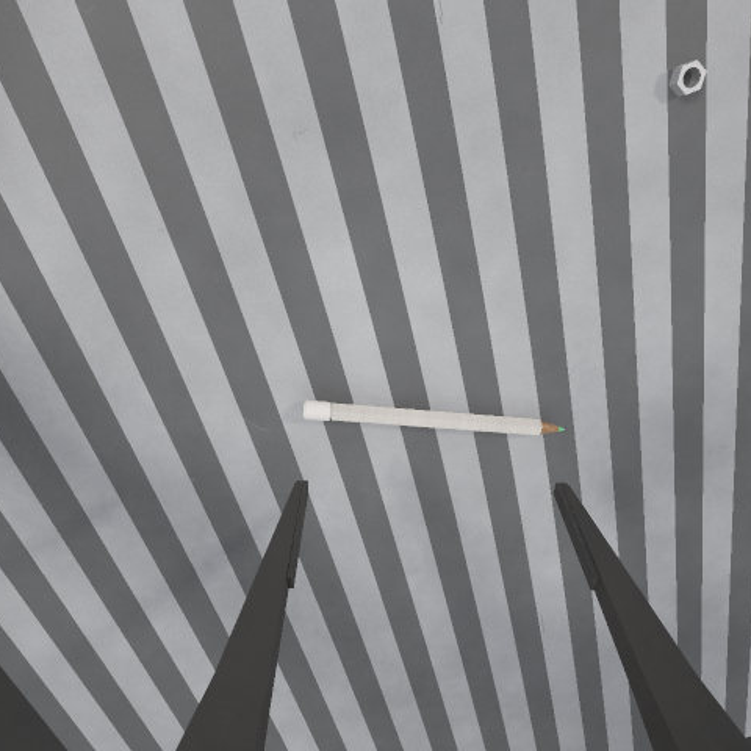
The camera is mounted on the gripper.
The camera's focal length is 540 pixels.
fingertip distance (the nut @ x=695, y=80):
17.3 centimetres
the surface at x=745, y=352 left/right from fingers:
right: 15.0 centimetres
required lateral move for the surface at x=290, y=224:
left
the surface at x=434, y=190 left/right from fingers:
right: 0.4 centimetres
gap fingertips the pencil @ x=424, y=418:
6.1 centimetres
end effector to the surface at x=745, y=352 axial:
8.7 centimetres
